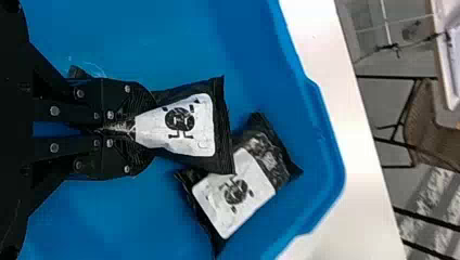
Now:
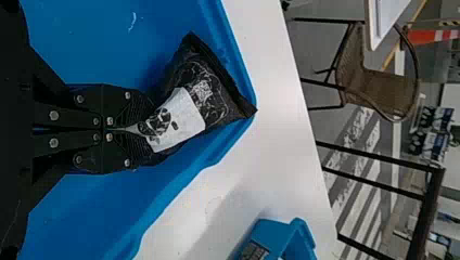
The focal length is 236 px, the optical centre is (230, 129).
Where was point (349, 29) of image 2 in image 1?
[416, 86]
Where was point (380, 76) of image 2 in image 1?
[458, 135]
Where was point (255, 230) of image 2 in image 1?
out of view
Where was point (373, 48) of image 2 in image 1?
[451, 108]
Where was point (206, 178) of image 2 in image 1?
hidden
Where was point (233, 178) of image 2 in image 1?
[309, 243]
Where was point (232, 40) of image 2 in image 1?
[327, 121]
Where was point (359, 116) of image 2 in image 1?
[435, 177]
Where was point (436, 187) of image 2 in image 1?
out of view
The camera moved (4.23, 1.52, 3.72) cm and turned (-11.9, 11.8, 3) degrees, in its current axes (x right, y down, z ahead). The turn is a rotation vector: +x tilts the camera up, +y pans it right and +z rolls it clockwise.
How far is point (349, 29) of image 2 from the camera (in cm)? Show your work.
Same point in image 1: (416, 86)
Lens distortion: small
Without the rotation = (416, 86) rotated by (11.9, -11.8, -3) degrees = (352, 34)
Parallax in y = 34 - 29 = 5 px, too small to triangulate
Estimated depth ≈ 135.5 cm
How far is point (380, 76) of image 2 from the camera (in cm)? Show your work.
Same point in image 1: (458, 135)
Lens distortion: small
Without the rotation = (458, 135) rotated by (11.9, -11.8, -3) degrees = (381, 79)
Parallax in y = 79 - 76 = 3 px, too small to triangulate
Estimated depth ≈ 159.2 cm
